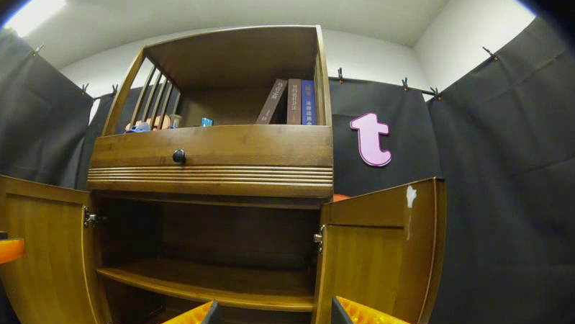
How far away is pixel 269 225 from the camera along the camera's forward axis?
77.2 cm

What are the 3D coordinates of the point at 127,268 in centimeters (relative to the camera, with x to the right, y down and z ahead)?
(-44.1, 31.6, 45.0)

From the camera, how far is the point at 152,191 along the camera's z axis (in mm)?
392

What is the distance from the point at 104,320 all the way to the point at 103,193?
0.433 m

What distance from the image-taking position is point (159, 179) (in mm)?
399

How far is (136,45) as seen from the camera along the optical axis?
2083mm

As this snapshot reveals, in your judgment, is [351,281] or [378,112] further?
[378,112]

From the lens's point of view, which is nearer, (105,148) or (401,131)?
(105,148)

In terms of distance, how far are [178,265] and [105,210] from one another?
30.8 cm

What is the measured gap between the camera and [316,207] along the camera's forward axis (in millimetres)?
397

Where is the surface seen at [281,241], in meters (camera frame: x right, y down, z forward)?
(-0.018, 0.312, 0.752)

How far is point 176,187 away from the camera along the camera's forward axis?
0.391m

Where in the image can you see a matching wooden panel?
(378, 254)

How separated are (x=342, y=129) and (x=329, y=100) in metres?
0.588

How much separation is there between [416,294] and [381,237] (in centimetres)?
7.0

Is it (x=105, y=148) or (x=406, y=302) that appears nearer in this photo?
(x=406, y=302)

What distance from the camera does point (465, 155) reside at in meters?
0.861

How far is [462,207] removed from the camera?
812 mm
